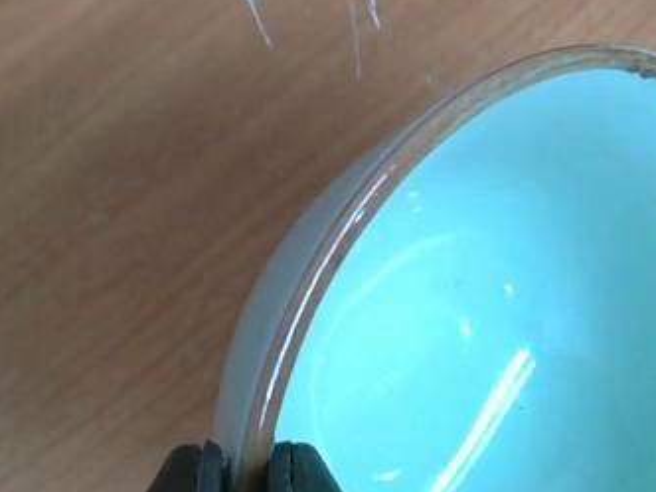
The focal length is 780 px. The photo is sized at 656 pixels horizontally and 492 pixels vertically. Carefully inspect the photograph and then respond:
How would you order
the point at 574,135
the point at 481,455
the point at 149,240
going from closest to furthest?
the point at 574,135 < the point at 481,455 < the point at 149,240

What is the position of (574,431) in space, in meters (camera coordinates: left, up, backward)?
(-0.046, -0.035, -0.154)

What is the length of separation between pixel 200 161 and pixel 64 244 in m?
0.037

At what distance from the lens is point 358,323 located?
137mm

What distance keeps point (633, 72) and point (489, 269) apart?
0.042 metres

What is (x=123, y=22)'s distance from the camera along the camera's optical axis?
17.7 centimetres

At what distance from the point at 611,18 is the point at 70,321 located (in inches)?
6.03

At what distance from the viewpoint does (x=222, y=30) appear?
0.182 meters

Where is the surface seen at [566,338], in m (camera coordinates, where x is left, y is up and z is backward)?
(-0.044, -0.017, -0.151)

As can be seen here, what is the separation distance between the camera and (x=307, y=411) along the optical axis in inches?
5.24

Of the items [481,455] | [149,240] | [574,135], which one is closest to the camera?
[574,135]

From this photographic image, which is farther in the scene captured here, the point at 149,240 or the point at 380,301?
the point at 149,240

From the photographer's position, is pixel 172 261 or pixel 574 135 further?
pixel 172 261

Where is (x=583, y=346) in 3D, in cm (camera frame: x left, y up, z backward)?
(-4.7, -1.9, -15.2)

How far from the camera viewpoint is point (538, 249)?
143 millimetres

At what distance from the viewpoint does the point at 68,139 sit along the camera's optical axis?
0.173 metres

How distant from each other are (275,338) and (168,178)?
9.8cm

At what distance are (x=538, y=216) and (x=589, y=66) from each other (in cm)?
3.3

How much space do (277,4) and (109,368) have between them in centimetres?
9.5

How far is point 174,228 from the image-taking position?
0.178 meters

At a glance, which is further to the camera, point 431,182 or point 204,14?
point 204,14

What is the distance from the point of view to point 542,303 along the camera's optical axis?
14.8cm

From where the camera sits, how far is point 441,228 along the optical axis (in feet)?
0.449
